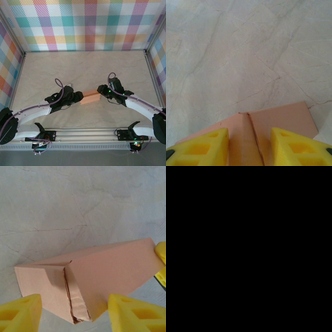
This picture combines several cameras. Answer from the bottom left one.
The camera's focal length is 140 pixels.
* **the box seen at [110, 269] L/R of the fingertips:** right
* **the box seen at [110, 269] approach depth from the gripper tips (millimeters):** 25
